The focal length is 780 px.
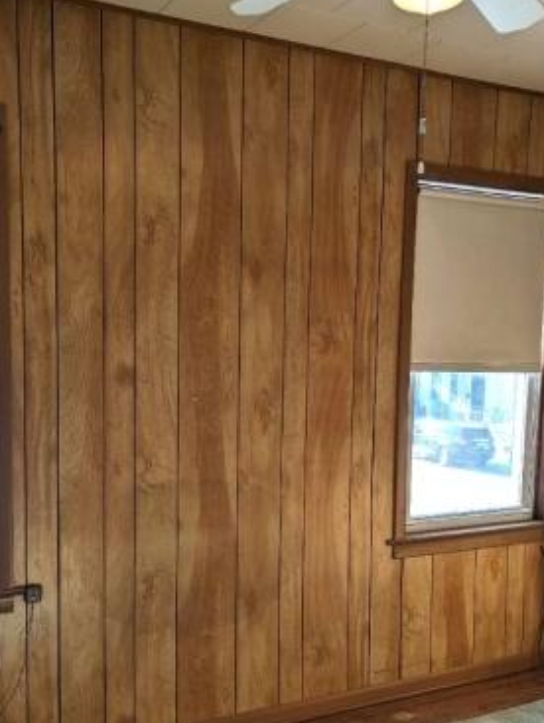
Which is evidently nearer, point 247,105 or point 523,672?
point 247,105

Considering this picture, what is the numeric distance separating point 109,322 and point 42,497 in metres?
0.63

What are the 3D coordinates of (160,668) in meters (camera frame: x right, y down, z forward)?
(-0.41, 1.12, 2.78)

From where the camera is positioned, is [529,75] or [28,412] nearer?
[28,412]

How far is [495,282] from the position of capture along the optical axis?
11.3ft

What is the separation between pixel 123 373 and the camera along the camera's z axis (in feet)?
8.86

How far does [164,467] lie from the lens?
109 inches

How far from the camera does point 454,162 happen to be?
3291mm

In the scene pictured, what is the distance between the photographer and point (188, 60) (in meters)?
2.78

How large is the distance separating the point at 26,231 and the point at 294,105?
1107mm

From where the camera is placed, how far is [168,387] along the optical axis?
278cm

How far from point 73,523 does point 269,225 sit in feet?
4.20

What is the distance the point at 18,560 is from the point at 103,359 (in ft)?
2.37

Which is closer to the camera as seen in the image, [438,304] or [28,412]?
[28,412]

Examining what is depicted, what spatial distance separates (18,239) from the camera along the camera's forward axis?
2.54 m

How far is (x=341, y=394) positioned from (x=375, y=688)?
126 cm

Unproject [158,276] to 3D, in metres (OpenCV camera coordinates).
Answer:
(-0.39, -0.29, 2.75)

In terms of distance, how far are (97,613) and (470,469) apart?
1.77 metres

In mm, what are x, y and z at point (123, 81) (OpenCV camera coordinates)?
(-495, -930, 2680)

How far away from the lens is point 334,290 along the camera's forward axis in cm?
306

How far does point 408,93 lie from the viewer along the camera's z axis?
3.20 m
